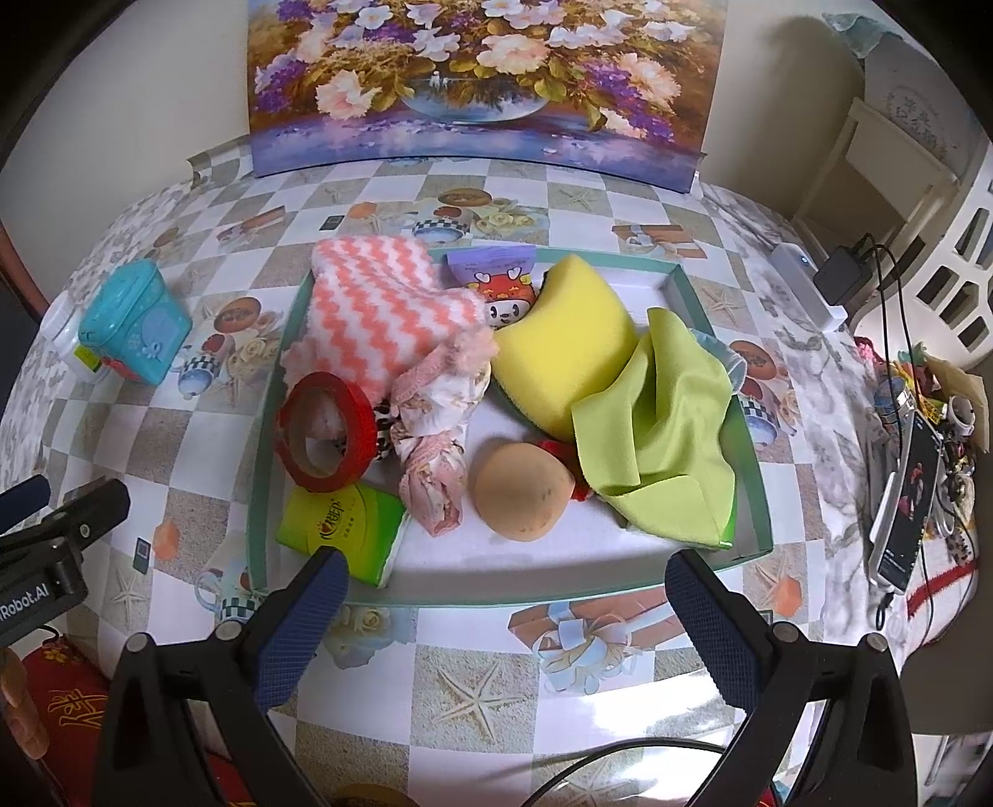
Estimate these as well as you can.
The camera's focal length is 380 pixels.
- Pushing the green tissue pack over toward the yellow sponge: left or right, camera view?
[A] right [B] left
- A
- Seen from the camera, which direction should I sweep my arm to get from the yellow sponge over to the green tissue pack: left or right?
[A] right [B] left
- B
